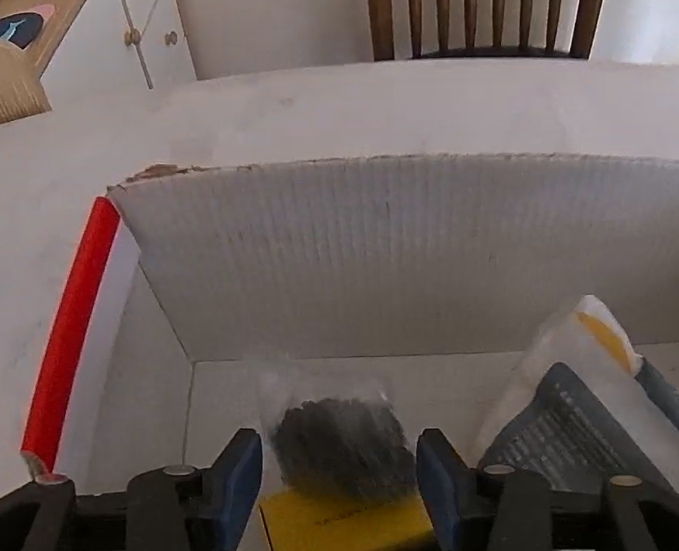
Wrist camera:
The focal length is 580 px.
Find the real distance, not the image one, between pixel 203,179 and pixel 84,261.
5 cm
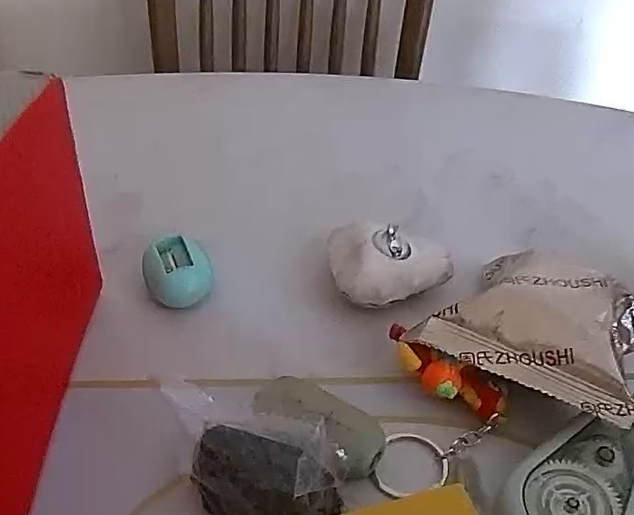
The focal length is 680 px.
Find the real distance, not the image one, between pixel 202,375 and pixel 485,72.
108 cm
